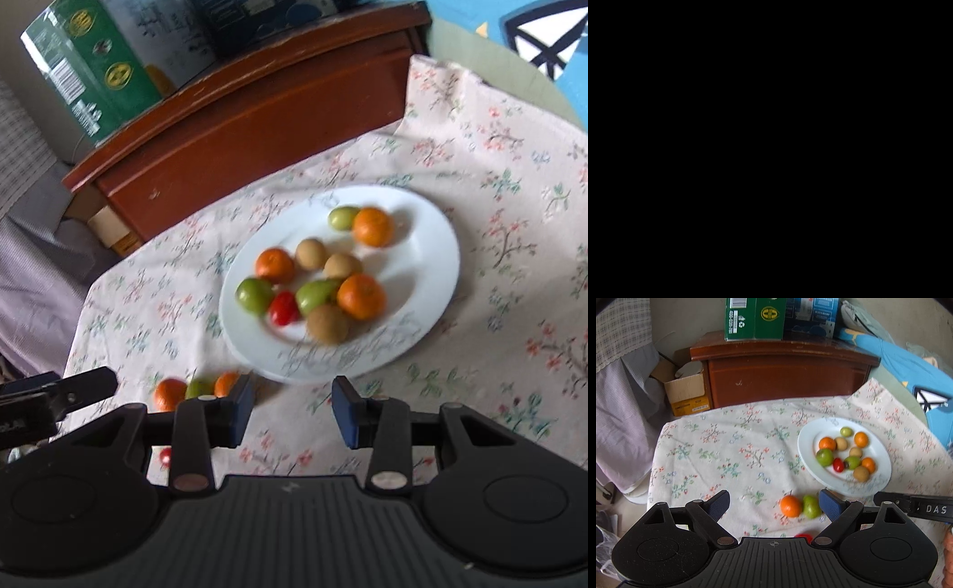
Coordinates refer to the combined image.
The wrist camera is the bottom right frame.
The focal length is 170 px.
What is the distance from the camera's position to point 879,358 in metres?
0.356

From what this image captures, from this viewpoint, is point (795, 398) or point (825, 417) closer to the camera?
point (825, 417)

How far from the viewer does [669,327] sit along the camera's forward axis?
43.2cm

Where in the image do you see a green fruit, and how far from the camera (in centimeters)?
(810, 506), 21.4 centimeters

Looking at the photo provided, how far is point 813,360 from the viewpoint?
34.0 centimetres

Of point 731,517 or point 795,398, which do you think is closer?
point 731,517

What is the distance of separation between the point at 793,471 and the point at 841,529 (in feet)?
0.688

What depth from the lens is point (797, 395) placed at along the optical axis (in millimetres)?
410

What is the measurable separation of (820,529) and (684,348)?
77.8 centimetres

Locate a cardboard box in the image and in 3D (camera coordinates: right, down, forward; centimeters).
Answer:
(684,389), at (-26.3, -18.4, 41.2)

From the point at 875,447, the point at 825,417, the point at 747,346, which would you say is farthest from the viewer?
the point at 825,417

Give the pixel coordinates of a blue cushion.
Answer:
(908,371)

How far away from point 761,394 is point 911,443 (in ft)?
1.310

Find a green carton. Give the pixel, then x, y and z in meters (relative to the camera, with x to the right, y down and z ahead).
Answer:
[754, 318], at (-0.039, -0.248, 0.234)

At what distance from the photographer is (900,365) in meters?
0.296

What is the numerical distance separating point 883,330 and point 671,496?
0.743 m

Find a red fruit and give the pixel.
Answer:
(803,535)

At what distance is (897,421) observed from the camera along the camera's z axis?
348 mm

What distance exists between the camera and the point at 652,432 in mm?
394

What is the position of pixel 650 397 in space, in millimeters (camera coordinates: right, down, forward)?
(-352, -154, 353)

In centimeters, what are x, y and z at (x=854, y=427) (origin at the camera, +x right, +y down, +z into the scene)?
(18.7, -5.8, 35.6)

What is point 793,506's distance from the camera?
0.210 metres

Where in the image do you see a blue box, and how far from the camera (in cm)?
(810, 316), 41.7 cm
